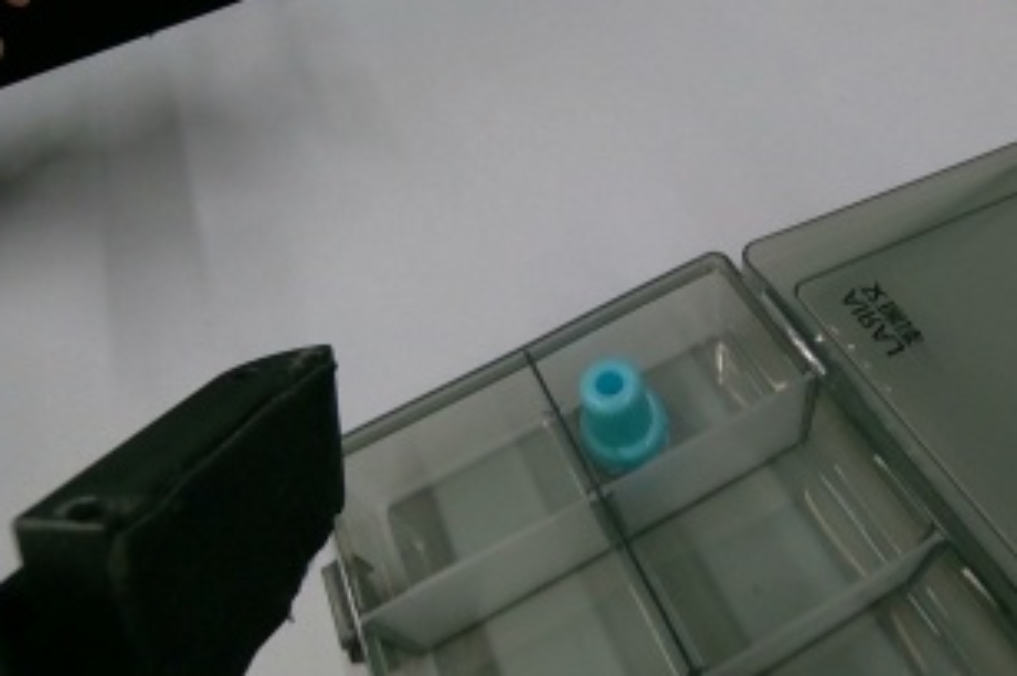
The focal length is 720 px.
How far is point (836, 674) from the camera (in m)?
0.18
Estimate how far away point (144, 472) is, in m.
0.06
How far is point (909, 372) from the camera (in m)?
0.22
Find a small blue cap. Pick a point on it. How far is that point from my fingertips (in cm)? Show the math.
Where the fingertips would meet: at (675, 356), depth ≈ 11.2 cm
Small blue cap: at (621, 412), depth ≈ 19.5 cm
Forward = object depth - fingertip depth = 19.5 - 11.2 = 8.3 cm
Right of the fingertips ≈ -0.8 cm
Down from the fingertips ≈ 2.0 cm
Total distance = √(forward² + right² + down²) = √(8.3² + (-0.8)² + 2.0²) = 8.6 cm
